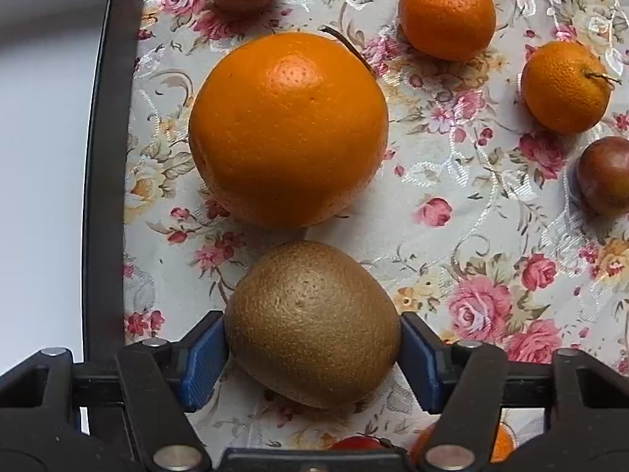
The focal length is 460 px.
Using the camera axes x right, y up, z backward, what are the x, y, z coordinates of the kiwi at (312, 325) in inches? (0.0, -1.2, -5.0)
